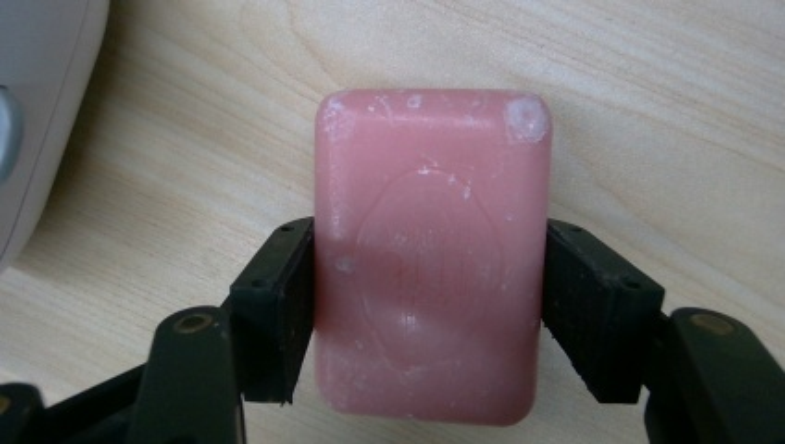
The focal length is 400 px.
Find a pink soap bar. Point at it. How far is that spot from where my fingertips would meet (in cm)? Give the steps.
Where the fingertips would meet: at (423, 245), depth ≈ 11.2 cm
Pink soap bar: at (430, 250), depth ≈ 7.3 cm
Ahead = object depth − fingertip depth = 7.3 − 11.2 = -3.9 cm
Right of the fingertips ≈ -0.2 cm
Down from the fingertips ≈ -0.1 cm
Straight-line distance = √(ahead² + right² + down²) = √((-3.9)² + (-0.2)² + (-0.1)²) = 3.9 cm
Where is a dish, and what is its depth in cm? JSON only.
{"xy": [37, 121], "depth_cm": 8.2}
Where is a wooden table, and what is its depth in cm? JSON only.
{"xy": [648, 84], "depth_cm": 10.6}
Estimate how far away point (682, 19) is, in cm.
10.4
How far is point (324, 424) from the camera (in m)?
0.12
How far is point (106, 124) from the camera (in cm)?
11.9
